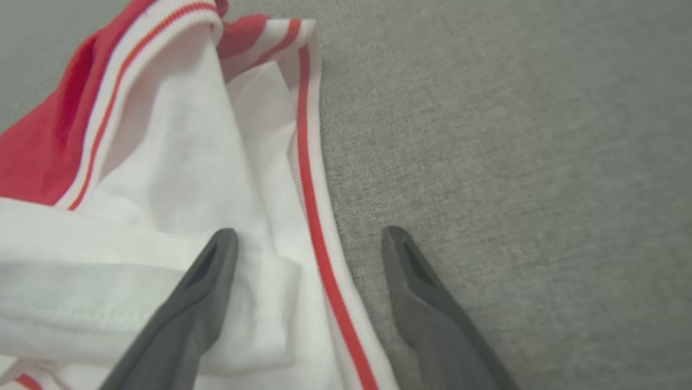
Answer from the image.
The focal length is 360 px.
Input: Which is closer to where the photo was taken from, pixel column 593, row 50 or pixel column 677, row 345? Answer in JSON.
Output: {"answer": "pixel column 677, row 345"}
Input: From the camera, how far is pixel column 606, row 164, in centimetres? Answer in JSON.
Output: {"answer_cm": 8.8}
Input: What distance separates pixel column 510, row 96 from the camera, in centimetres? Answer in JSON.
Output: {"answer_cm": 10.4}
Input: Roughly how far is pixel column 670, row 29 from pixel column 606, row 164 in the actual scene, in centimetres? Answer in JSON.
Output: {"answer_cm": 4.2}
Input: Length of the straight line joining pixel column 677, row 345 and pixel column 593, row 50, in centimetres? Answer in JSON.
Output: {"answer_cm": 7.3}
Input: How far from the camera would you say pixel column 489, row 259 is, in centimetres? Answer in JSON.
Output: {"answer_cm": 8.7}
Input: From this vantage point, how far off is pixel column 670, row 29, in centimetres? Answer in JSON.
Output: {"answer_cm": 9.7}
